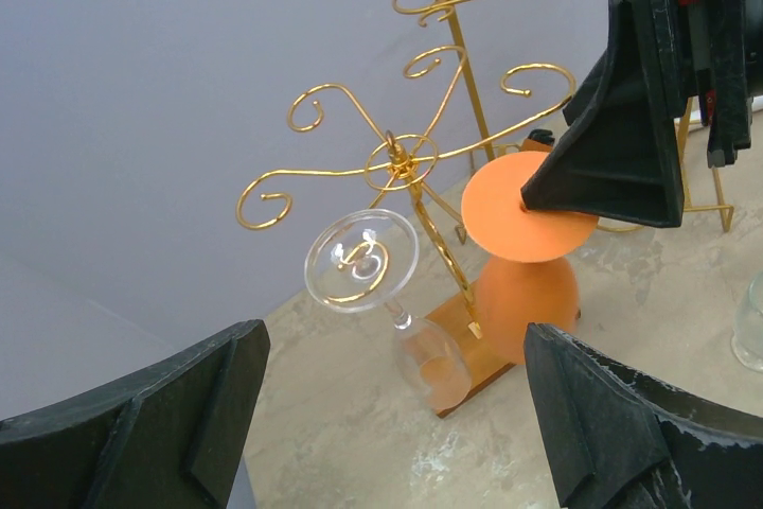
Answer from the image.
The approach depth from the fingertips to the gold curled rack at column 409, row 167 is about 0.19 meters.
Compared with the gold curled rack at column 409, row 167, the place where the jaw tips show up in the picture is lower.
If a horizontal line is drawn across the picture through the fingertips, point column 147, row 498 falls below it.
